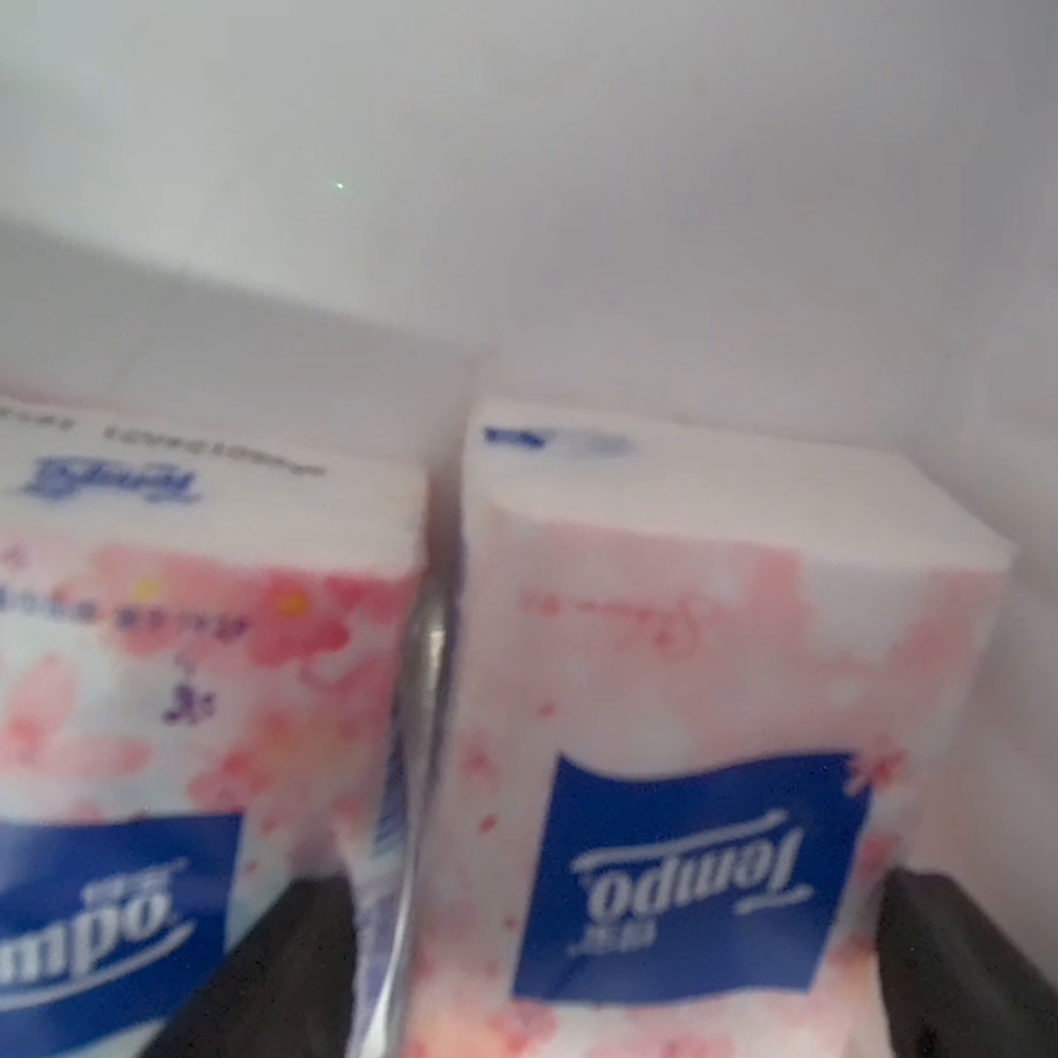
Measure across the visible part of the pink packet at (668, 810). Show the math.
True size ≈ 5.0 cm
Edges: (435, 781), (903, 840)
Size in the image = √((903 - 435)² + (840 - 781)²) = 472 px
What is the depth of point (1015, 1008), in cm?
7.2
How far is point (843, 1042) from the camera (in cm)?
10.2
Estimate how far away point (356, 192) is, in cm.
9.5
